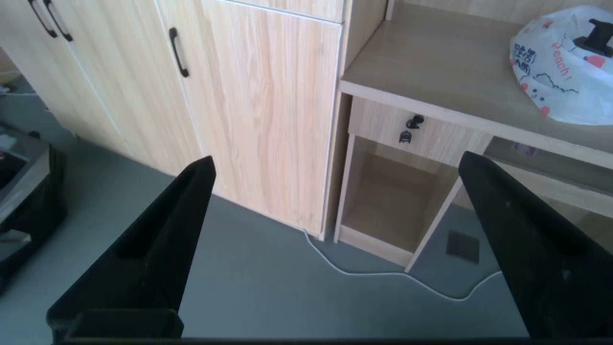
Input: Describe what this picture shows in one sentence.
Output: Two black gripper fingers frame a view of a room with a smooth grey floor, pale wood-grain cabinets, and a desk with a printed white plastic bag on top.
Input: Tell me which of the pale wood-grain cabinet at (268, 105) and the surface at (85, 173) sits nearer to the lens.
Output: The pale wood-grain cabinet at (268, 105).
Input: Work out how far the smooth grey floor at (248, 278) is from the camera's viewpoint. In inches, please.
Output: 38.4 in.
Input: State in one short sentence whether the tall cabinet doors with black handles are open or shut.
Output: The cabinet doors are shut.
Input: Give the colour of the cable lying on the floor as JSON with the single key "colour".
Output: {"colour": "white"}
